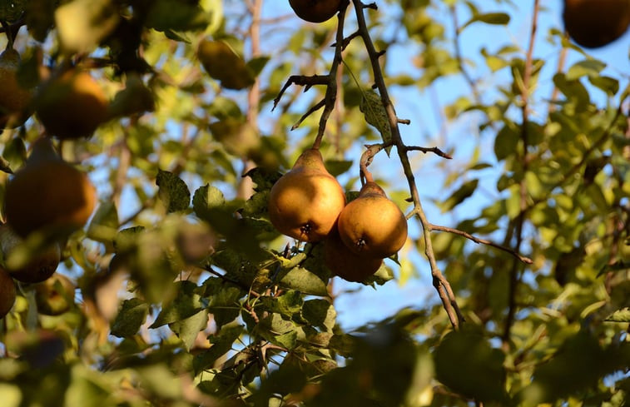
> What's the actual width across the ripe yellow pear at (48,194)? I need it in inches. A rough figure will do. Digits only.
2
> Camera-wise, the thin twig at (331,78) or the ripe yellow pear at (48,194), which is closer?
ripe yellow pear
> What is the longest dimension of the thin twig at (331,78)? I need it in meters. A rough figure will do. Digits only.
0.14
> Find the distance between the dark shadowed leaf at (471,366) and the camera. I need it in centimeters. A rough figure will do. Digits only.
66
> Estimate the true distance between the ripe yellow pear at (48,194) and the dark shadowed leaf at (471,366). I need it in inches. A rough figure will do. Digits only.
12
